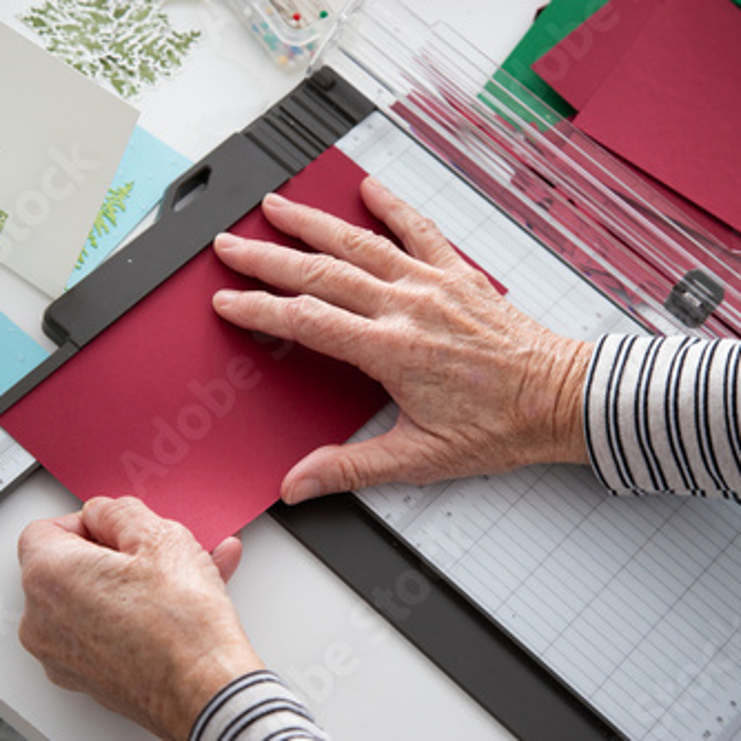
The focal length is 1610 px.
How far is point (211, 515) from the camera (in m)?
0.697
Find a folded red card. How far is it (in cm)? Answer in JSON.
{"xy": [200, 389], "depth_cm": 71.5}
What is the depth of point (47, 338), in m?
0.730
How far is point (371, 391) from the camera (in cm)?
73.6
